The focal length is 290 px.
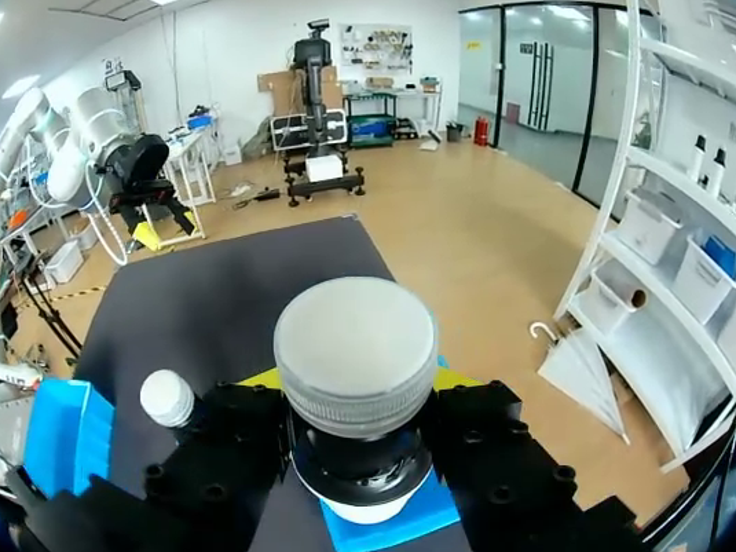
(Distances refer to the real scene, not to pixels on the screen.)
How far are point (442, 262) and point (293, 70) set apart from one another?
321.3cm

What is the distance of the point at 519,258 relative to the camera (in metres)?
1.805

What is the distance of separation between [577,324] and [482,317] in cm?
55.8

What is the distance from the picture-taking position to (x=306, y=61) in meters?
1.816

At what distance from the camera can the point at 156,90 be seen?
2.617 m

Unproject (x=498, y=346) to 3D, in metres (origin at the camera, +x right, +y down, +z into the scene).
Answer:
(0.643, 0.355, 1.312)

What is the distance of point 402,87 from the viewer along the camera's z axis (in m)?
3.752

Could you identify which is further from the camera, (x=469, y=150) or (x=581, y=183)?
(x=469, y=150)

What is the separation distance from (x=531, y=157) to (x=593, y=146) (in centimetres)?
100.1

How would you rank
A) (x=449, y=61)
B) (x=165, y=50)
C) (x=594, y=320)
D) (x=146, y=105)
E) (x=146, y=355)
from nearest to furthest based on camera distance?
1. (x=146, y=355)
2. (x=594, y=320)
3. (x=165, y=50)
4. (x=146, y=105)
5. (x=449, y=61)

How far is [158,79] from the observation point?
2537mm

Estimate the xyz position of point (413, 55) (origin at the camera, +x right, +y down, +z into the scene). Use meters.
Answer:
(0.681, -3.336, 3.460)

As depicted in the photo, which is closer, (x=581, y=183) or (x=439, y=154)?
(x=581, y=183)

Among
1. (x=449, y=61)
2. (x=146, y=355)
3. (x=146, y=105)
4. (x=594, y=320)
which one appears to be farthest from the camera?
(x=449, y=61)

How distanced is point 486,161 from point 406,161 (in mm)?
1033

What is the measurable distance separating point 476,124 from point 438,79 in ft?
3.340

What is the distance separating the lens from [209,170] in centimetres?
315.0

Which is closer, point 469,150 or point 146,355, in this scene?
point 146,355

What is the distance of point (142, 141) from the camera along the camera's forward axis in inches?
11.29

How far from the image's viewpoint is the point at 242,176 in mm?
3033

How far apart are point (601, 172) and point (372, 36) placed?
353.8 cm

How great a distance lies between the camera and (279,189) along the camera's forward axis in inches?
105.86

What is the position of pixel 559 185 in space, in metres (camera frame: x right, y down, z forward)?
(2.242, -1.035, 2.757)
